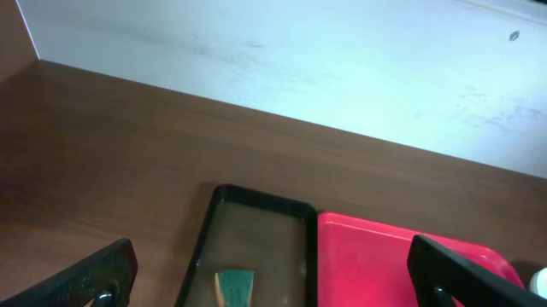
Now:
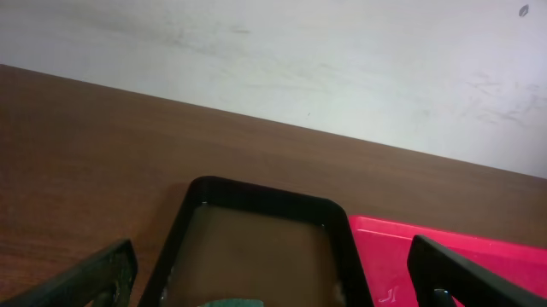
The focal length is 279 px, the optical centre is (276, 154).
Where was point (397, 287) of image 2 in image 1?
[346, 265]
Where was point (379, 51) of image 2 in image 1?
[376, 65]
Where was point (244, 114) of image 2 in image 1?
[258, 109]
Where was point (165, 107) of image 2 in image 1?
[195, 105]
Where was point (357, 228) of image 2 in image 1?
[326, 221]
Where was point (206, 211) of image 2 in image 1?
[224, 205]
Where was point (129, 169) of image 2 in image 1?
[173, 169]
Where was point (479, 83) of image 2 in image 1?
[467, 94]
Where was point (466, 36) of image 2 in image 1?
[458, 55]
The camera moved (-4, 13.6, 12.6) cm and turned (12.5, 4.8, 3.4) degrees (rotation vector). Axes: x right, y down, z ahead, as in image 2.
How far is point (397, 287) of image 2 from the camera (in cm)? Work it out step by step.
Same point in image 1: (346, 265)
Lens distortion: small
With the camera's turn undone = (346, 265) rotated by (-12.5, -4.8, -3.4) degrees = (337, 336)
Parallax in x = 337 - 397 = -60 px
Pixels from centre = 337 - 276 = 61 px
Depth = (focal length × move right - pixels from centre × move ahead) / parallax = (279 × (-4) - 61 × 12.6) / (-60) = (-1116 - 768.6) / (-60) = -1884.6 / (-60) = 31.4 cm
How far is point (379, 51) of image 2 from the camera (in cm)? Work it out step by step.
Same point in image 1: (376, 65)
Lens distortion: small
With the camera's turn undone = (376, 65) rotated by (-12.5, -4.8, -3.4) degrees = (343, 125)
Parallax in y = 125 - 51 = 74 px
Pixels from centre = 125 - 154 = -29 px
Depth = (focal length × move down - pixels from centre × move ahead) / parallax = (279 × 13.6 - (-29) × 12.6) / 74 = (3794.4 - (-365.4)) / 74 = 4159.8 / 74 = 56.2 cm
